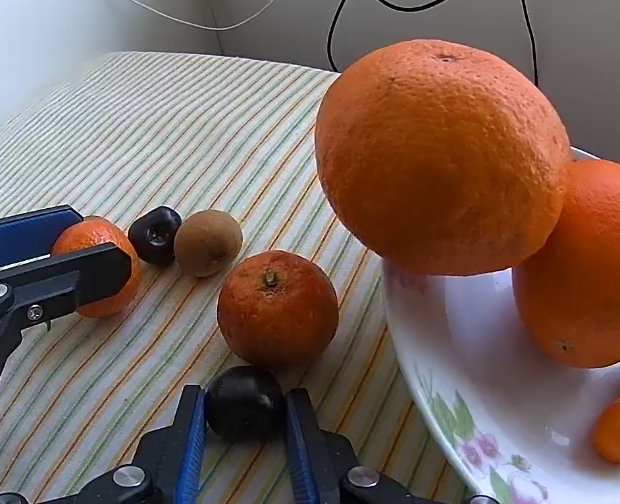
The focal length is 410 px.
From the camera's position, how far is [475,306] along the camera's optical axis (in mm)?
140

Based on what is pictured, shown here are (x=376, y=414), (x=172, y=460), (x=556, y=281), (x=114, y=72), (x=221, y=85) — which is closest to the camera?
(x=172, y=460)

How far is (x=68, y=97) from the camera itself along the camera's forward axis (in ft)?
0.979

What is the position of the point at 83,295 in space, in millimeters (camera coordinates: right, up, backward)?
(-72, -13, -115)

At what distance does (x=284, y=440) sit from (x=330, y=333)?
0.037 metres

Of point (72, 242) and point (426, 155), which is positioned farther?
point (72, 242)

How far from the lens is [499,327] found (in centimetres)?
13.8

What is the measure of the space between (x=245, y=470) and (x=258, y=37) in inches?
21.00

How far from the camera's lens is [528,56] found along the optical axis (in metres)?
0.358

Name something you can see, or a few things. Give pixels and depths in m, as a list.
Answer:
- floral white plate (532, 461): 0.097 m
- dark plum (243, 412): 0.108 m

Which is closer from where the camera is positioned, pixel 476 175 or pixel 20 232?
pixel 476 175

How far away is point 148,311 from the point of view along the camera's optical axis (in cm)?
15.2

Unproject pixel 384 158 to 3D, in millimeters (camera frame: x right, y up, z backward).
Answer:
(17, 20, -86)

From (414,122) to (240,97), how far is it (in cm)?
20.7

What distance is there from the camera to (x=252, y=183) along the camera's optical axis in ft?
0.655

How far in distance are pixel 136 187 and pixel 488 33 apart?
387mm

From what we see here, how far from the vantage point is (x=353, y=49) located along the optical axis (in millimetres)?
453

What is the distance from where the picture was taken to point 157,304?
0.505 ft
